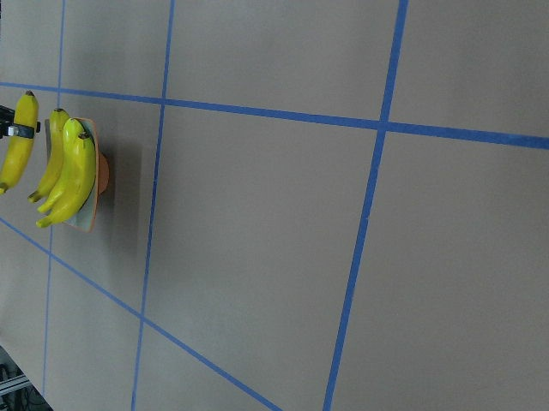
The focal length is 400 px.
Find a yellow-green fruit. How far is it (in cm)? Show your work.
Location: (75, 196)
Edge pixels: (56, 223), (93, 142)
Apparent size = √((93 - 56)² + (223 - 142)²) = 89 px
Actual size ≈ 17.6 cm
Distance from the camera = focal length × actual size / apparent size = 400 × 17.6 / 89 = 79.1 cm
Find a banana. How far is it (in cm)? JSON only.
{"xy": [57, 117], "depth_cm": 73.3}
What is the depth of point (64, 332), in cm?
95.8
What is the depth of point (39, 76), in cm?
98.3
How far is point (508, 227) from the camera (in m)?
0.36
